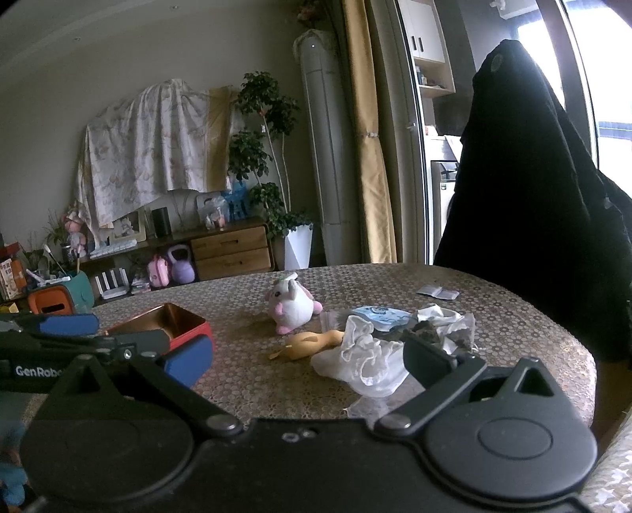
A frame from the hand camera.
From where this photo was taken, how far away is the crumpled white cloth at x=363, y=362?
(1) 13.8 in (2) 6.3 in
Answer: 1
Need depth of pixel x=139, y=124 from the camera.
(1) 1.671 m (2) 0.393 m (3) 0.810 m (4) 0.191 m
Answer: 1
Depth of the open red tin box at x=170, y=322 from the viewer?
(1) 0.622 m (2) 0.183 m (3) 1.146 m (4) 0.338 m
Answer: 1
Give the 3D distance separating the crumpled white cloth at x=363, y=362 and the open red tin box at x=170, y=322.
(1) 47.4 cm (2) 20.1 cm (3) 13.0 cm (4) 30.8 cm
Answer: 1
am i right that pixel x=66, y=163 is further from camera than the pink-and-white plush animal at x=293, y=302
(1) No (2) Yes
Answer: 2
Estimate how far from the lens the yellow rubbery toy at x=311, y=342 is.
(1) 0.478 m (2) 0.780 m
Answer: 1
